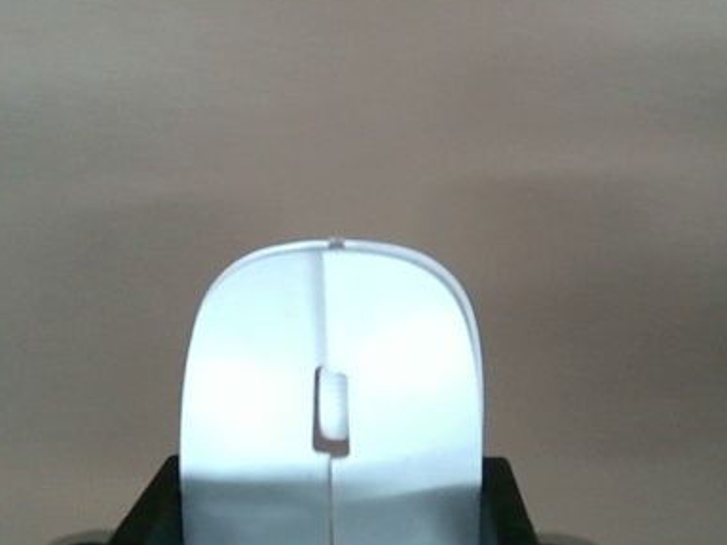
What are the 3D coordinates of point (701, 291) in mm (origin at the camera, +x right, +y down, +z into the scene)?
(130, 7, 279)

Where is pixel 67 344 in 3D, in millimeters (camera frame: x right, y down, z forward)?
(-119, 29, 301)

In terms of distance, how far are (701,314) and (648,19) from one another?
0.113m

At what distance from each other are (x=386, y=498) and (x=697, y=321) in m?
0.186

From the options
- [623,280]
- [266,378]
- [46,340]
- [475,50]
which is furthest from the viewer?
[46,340]

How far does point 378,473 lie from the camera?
0.146m

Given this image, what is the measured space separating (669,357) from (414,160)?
0.415ft

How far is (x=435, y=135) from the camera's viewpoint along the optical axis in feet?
0.881

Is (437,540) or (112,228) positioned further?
(112,228)

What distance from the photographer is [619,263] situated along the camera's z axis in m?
0.278

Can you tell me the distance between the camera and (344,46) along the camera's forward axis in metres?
0.262

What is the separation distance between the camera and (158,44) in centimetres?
26.6

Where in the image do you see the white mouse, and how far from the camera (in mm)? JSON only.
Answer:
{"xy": [333, 403], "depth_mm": 144}

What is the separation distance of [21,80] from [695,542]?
0.325 metres

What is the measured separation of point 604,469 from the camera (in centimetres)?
30.1

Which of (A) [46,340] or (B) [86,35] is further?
(A) [46,340]

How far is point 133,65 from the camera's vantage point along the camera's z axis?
0.880 feet

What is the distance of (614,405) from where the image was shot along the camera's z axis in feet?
0.963
